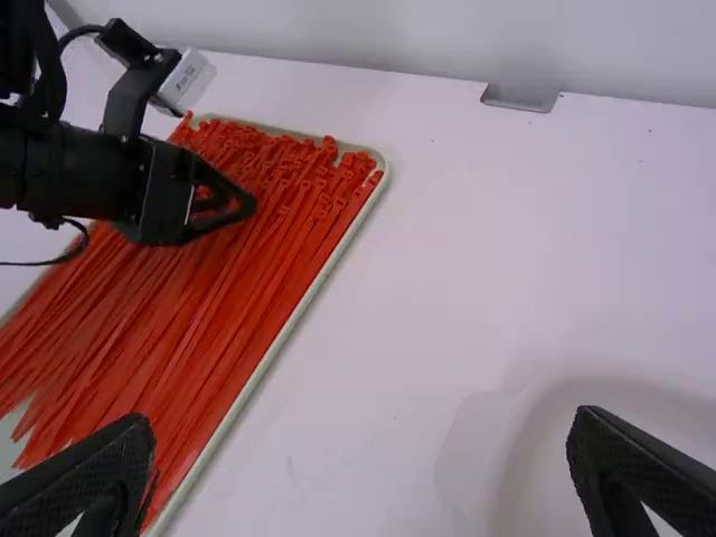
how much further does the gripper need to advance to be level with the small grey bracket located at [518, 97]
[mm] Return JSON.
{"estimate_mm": 366}
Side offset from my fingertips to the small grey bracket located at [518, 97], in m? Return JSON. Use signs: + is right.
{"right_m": 0.145}
